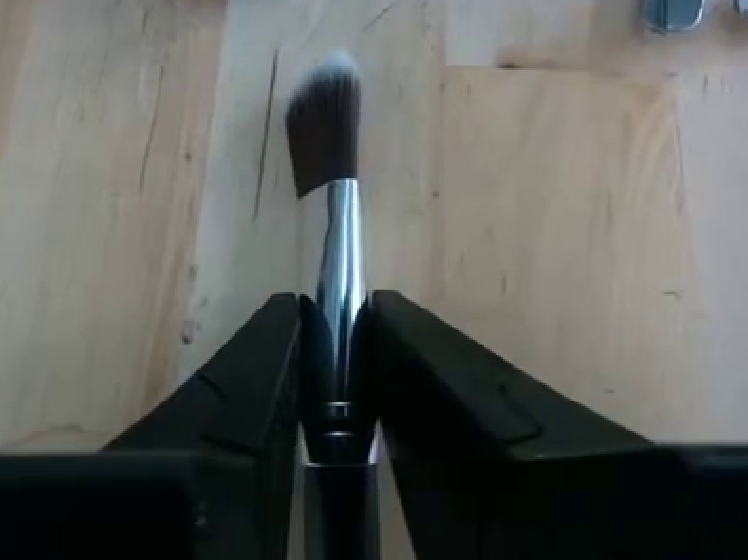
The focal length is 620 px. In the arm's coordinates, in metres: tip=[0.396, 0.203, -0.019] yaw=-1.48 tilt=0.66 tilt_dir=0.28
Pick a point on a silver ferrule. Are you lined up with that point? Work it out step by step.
Silver ferrule: at (340, 331)
Going straight down, the gripper lands at: (344, 332)
Error right in the picture ~ 0.001 m
Error up in the picture ~ -0.002 m
Picture right, in the arm's axes = (cos(yaw), sin(yaw)) = (cos(-1.48), sin(-1.48)) = (0.091, -0.996)
Picture up, in the arm's axes = (-sin(yaw), cos(yaw)) = (0.996, 0.091)
Move = error right * picture right + error up * picture up = 0.001 * (0.091, -0.996) + (-0.002) * (0.996, 0.091) = (-0.002, -0.001) m
Goal = tip + move = (0.396, 0.203) + (-0.002, -0.001) = (0.394, 0.202) m
Length of the move = sqrt((-0.002)**2 + (-0.001)**2) = 0.002 m
Lined up (within 0.02 m)? 0.002 < 0.02, so yes
